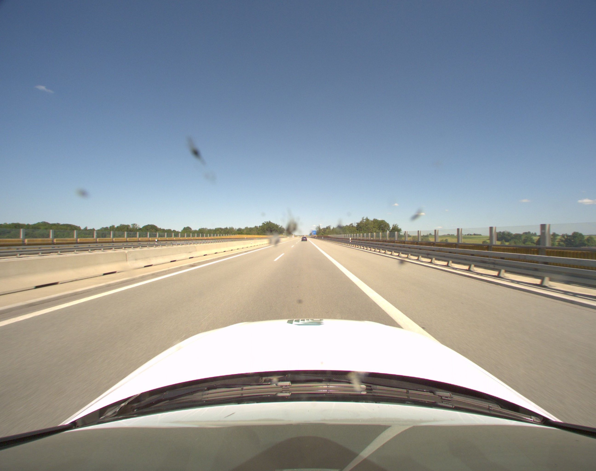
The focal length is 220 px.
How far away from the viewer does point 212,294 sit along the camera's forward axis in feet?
19.3

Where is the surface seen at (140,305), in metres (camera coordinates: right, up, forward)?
(-3.69, -1.60, 5.10)

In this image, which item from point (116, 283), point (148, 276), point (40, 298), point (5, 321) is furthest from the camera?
point (148, 276)

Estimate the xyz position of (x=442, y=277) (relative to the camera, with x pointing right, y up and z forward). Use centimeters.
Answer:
(492, -150, 784)

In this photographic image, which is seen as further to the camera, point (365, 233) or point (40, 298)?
point (365, 233)

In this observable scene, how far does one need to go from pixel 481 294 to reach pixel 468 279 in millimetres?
2167

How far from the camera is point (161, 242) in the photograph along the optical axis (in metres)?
34.6

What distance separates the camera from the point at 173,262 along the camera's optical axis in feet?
40.4

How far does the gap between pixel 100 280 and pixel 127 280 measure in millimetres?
726

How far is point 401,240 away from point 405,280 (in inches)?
461

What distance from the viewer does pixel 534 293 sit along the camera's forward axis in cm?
560

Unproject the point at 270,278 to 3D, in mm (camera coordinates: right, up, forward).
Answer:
(-1153, -1589, 8097)

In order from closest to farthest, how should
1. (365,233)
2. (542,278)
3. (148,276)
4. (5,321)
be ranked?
(5,321)
(542,278)
(148,276)
(365,233)

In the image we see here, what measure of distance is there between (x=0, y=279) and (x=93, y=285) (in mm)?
1744

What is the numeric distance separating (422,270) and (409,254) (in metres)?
7.10

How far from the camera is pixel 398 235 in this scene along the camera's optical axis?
1930cm

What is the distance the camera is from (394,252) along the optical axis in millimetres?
17898

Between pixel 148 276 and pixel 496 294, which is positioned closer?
pixel 496 294

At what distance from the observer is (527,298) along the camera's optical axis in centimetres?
517

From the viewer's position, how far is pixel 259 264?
12.1 meters

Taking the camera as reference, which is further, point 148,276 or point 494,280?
point 148,276

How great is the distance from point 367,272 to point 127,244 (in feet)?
95.5

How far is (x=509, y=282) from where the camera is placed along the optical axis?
655 centimetres
